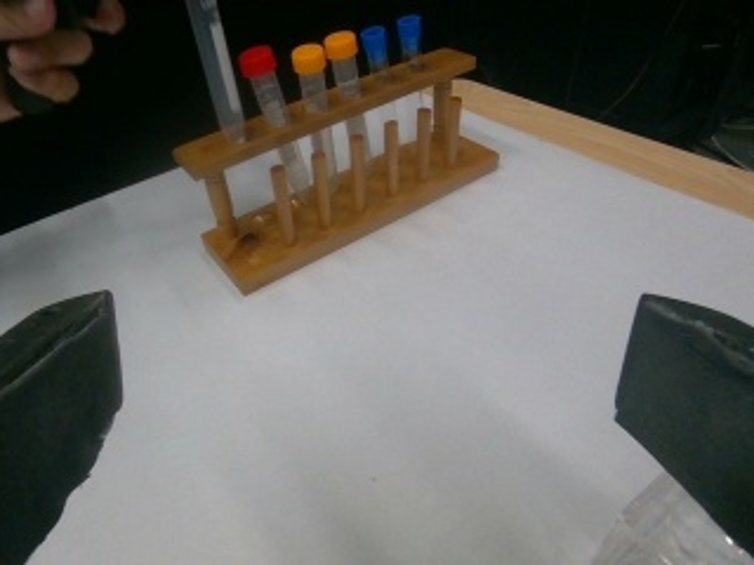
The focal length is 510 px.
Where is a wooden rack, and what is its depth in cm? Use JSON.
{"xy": [265, 241], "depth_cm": 36.5}
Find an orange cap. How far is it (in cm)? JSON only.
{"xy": [307, 52], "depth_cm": 32.3}
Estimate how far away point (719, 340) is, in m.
0.068
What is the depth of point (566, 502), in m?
0.220
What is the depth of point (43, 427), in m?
0.066
